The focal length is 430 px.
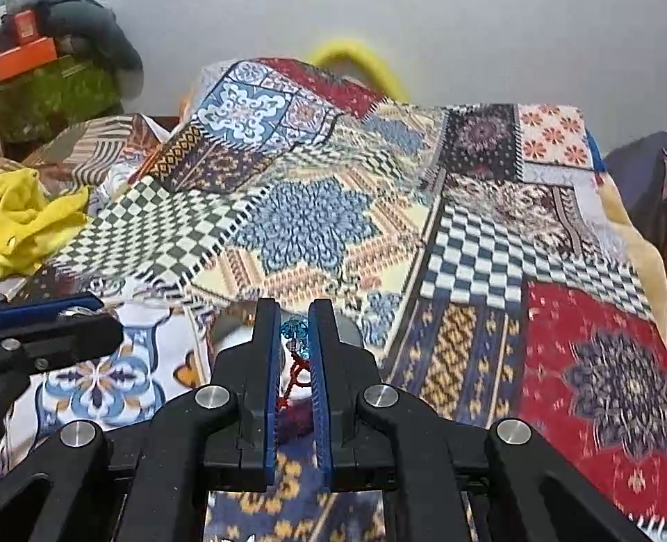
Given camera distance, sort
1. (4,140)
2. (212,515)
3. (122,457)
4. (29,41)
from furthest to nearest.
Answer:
(4,140) > (29,41) > (212,515) > (122,457)

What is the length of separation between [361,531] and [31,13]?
1.711m

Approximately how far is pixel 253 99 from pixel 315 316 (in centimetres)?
62.3

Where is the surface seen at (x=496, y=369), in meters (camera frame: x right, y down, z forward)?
(0.112, 0.070, 0.276)

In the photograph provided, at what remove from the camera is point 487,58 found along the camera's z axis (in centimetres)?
121.9

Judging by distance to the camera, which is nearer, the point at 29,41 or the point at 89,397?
the point at 89,397

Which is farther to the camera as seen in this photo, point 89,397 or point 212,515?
point 89,397

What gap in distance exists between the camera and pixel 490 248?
0.373 m

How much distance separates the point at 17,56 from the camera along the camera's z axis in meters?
1.073

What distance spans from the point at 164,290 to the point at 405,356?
0.190 m

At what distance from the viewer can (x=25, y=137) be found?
134.4 cm

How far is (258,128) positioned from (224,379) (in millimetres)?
594

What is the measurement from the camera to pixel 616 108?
1.183m

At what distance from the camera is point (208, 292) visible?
1.109 ft

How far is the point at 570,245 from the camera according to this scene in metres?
0.438

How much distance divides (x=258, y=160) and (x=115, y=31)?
1.315m

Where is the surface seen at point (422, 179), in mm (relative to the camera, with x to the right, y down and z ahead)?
(125, -124, 578)

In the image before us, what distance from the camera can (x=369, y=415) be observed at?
80 mm

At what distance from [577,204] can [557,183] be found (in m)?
0.056

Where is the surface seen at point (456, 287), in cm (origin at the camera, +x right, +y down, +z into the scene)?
(10.0, 1.5, 34.1)

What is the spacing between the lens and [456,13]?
45.21 inches

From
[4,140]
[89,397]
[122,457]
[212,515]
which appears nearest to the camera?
[122,457]
